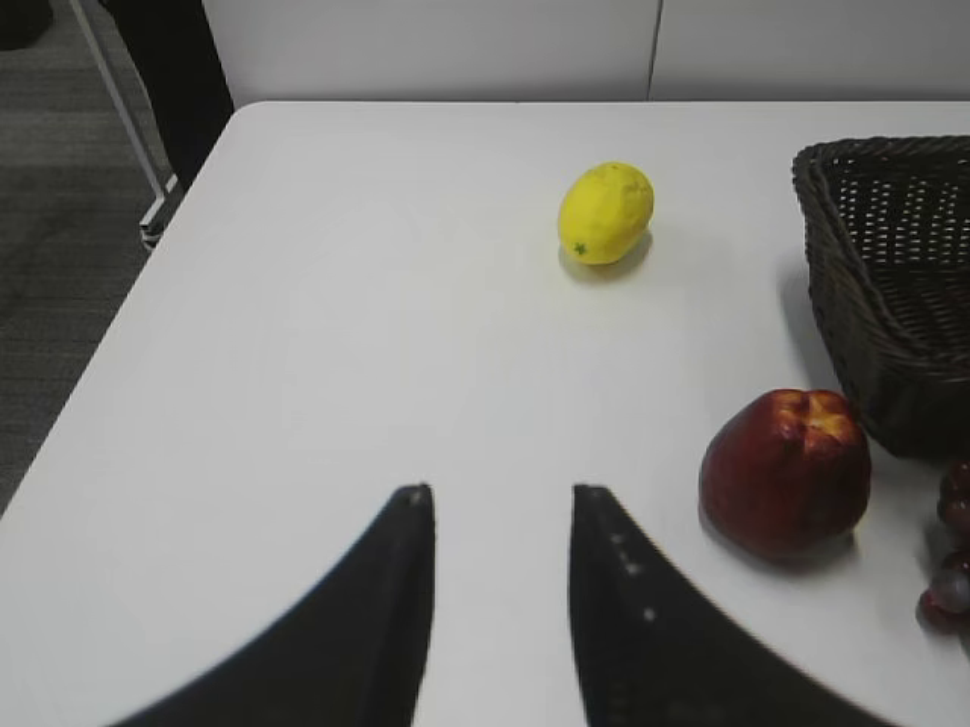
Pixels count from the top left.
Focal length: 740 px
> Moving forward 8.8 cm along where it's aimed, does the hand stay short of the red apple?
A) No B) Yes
B
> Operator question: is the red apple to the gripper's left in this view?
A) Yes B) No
B
